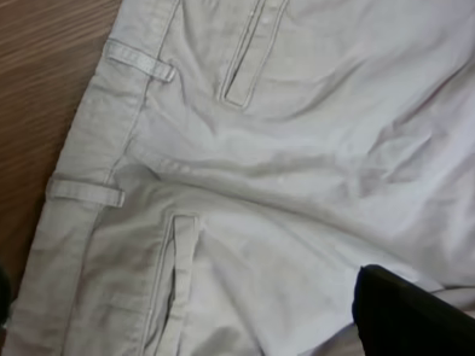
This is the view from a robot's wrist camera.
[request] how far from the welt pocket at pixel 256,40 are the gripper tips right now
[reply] 247 mm
